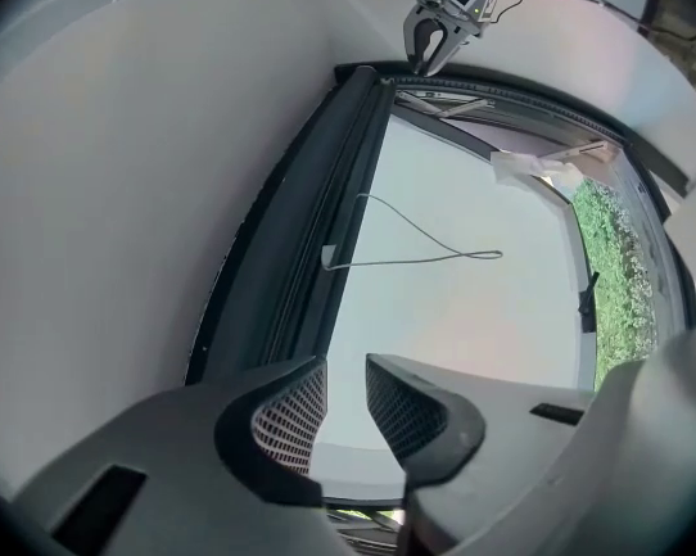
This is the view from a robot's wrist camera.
Quick one: depth of the surface at (455, 316)? Reply in plain English.

12.3 inches from the camera.

Estimate how far from the lens the surface at (511, 367) is. Reply in plain English.

It's 11.9 inches away.

hey which is further back, the surface at (498, 306) or the surface at (218, 136)
Reply in plain English.

The surface at (498, 306), I'd say.

